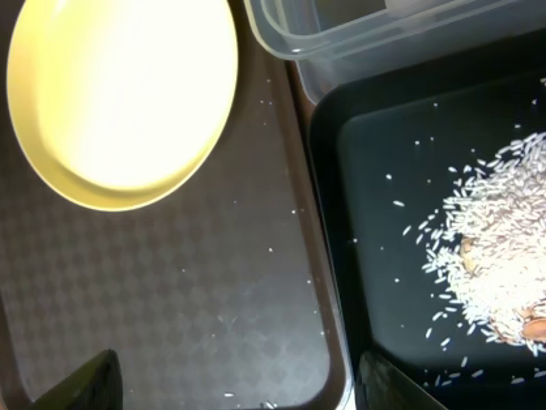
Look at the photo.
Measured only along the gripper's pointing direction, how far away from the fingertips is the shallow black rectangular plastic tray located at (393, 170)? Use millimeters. approx. 166 mm
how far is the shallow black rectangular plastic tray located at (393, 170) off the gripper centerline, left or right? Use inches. 3.6 in to the right
